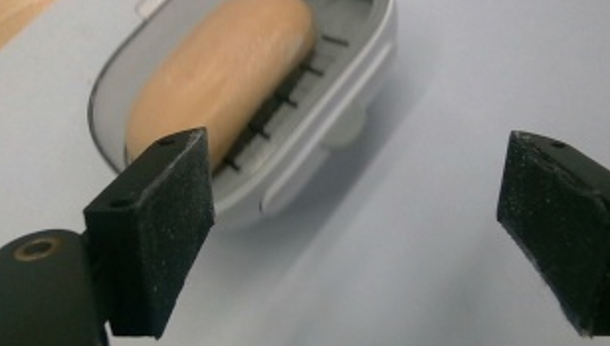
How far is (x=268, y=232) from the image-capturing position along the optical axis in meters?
0.198

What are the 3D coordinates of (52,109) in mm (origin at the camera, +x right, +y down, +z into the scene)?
(-129, -33, 227)

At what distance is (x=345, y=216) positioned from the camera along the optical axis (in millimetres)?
197

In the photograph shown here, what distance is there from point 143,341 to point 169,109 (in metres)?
0.103

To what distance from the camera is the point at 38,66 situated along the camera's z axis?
235 millimetres

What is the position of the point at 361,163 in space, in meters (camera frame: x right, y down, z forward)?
(0.027, -0.005, 0.202)

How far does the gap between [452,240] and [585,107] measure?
0.093 meters

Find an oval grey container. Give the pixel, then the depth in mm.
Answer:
[345,89], 165 mm

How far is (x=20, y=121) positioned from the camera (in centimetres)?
22.7

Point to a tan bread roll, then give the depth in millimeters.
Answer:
[220, 70], 166 millimeters

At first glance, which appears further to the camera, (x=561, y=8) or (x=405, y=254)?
(x=561, y=8)

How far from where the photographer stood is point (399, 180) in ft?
0.651

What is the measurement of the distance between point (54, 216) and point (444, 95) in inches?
7.76

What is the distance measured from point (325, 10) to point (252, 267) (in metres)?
0.120

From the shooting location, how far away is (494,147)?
0.198 m

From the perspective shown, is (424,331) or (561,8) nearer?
(424,331)

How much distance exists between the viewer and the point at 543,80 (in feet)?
0.670

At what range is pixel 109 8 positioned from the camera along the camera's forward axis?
0.789 feet
